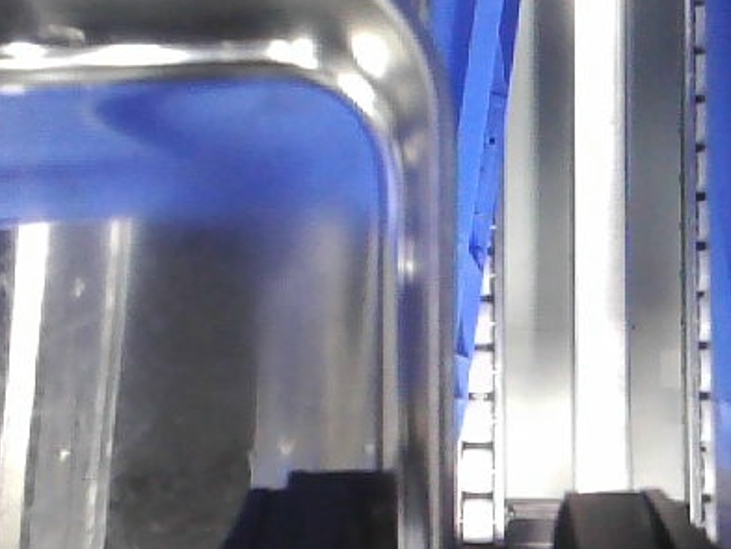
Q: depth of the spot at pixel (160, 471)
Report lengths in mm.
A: 181 mm
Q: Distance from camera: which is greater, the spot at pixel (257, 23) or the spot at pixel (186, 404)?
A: the spot at pixel (186, 404)
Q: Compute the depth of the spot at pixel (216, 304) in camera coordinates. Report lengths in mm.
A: 175 mm
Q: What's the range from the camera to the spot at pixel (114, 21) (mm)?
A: 138 mm
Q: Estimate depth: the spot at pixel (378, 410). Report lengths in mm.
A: 155 mm
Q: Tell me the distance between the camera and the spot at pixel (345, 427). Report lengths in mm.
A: 166 mm
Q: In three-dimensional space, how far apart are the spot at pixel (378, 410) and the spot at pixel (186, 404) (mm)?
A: 43 mm
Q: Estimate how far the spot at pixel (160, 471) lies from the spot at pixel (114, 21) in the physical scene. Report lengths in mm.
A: 86 mm
